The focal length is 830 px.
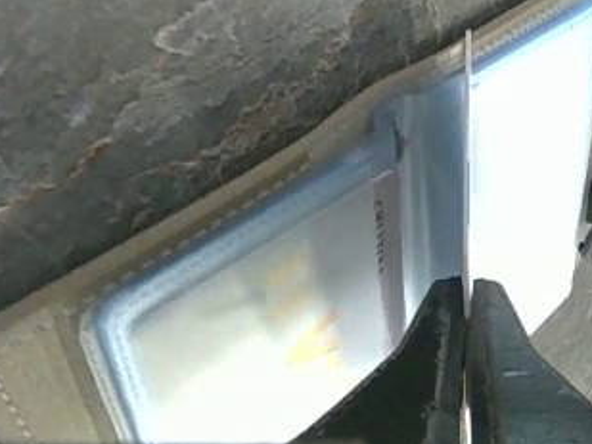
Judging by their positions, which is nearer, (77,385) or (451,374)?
(451,374)

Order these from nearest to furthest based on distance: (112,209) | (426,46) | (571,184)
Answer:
(112,209) < (426,46) < (571,184)

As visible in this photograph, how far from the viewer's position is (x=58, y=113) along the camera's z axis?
11.5 centimetres

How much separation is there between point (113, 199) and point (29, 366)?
0.085ft

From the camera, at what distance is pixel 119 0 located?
113 mm

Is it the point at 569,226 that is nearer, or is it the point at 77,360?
the point at 77,360

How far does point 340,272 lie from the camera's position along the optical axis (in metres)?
0.166

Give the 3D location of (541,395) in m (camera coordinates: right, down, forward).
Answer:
(0.027, 0.019, 0.090)

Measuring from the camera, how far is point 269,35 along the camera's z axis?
0.133m

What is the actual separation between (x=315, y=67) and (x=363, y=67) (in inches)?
0.47

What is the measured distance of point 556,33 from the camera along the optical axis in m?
0.177

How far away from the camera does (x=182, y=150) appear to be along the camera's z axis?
13.2cm

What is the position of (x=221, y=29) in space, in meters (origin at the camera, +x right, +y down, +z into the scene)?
(-0.010, -0.028, 0.126)

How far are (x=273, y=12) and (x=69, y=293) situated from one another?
2.00 inches

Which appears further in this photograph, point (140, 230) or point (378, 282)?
point (378, 282)

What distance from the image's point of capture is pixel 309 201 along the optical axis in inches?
5.91

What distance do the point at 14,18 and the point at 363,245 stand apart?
0.267 feet

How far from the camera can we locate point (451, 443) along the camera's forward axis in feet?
0.266

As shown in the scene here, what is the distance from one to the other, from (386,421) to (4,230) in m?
0.060

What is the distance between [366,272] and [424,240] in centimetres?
1.6

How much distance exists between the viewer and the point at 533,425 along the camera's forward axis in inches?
3.20

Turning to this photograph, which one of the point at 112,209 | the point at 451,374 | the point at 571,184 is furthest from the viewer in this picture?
the point at 571,184

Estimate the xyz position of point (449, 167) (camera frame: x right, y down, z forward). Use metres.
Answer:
(0.032, -0.011, 0.172)
